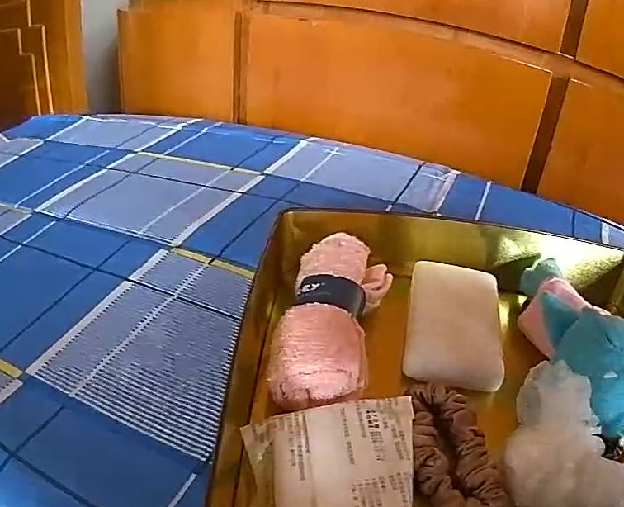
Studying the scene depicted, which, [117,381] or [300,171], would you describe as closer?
[117,381]

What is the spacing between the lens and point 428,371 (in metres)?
0.271

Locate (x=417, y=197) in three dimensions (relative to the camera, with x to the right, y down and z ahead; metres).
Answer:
(0.101, -0.057, 0.488)

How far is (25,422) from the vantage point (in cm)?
24.0

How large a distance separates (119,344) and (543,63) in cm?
49.8

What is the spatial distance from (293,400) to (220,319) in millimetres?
97

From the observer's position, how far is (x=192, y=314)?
329 mm

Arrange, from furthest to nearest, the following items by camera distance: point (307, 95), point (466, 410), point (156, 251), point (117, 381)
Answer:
point (307, 95)
point (156, 251)
point (117, 381)
point (466, 410)

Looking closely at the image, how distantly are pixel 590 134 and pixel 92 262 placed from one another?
0.514 meters

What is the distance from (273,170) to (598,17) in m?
0.388

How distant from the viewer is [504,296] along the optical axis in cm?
35.7

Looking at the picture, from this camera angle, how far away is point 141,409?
0.841 ft

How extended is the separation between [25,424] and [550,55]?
1.887 ft

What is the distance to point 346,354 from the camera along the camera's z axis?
0.253 meters

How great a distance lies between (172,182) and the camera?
0.498 m

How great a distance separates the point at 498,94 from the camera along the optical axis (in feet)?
1.745

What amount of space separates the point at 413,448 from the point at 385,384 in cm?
5.6

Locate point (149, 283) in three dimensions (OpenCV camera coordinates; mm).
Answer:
(-117, 18, 356)

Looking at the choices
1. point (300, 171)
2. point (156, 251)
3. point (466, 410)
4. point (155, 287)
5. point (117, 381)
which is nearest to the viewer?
point (466, 410)

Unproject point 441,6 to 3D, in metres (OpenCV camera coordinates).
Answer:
(0.136, -0.285, 0.510)

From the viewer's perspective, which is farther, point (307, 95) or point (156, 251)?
point (307, 95)

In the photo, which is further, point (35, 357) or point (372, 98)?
point (372, 98)

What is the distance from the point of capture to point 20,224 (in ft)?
1.414
